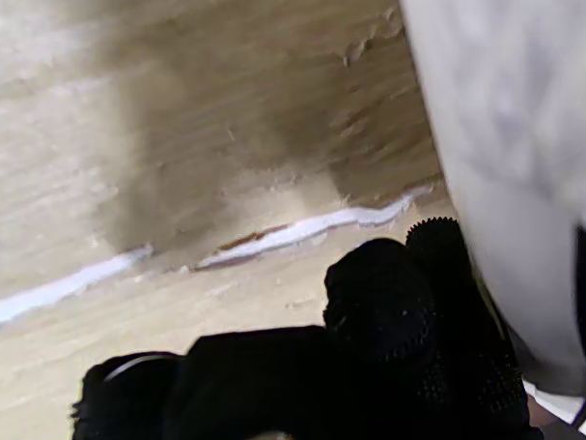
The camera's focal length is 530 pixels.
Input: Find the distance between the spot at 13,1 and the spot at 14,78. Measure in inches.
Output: Roughly 0.5 in in a straight line.
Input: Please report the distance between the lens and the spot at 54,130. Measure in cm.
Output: 9.5 cm, roughly.
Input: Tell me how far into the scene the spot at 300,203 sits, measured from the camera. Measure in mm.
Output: Depth: 129 mm.
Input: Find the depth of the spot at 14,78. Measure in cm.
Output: About 8.6 cm from the camera.
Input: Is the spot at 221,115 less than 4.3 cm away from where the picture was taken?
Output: no
